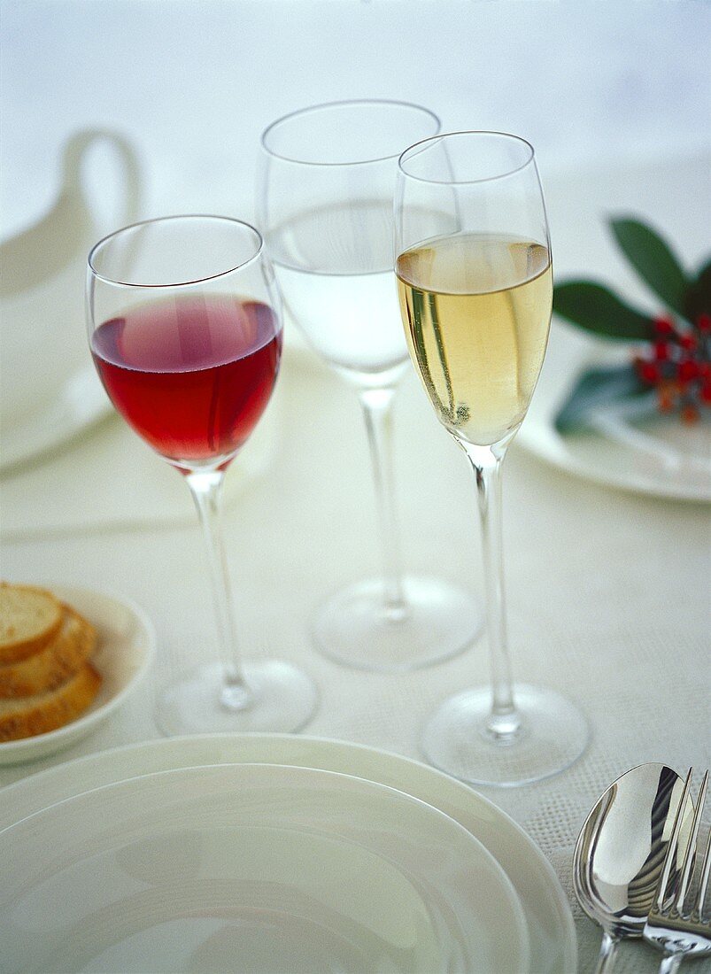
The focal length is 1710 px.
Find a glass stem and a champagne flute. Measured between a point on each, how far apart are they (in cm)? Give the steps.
Glass stem: at (494, 591), depth ≈ 62.4 cm
Champagne flute: at (483, 405), depth ≈ 57.4 cm
Gap across the image ≈ 6.6 cm
Depth gap = 62.4 − 57.4 = 5.0 cm
Total distance = √(gap across the image² + depth gap²) = √(6.6² + 5.0²) = 8.3 cm
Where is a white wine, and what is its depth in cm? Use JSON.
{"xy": [477, 328], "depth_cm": 55.6}
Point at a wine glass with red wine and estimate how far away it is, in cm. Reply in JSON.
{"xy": [196, 415], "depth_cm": 60.5}
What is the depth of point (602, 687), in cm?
64.5
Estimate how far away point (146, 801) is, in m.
0.53
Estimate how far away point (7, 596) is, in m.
0.64
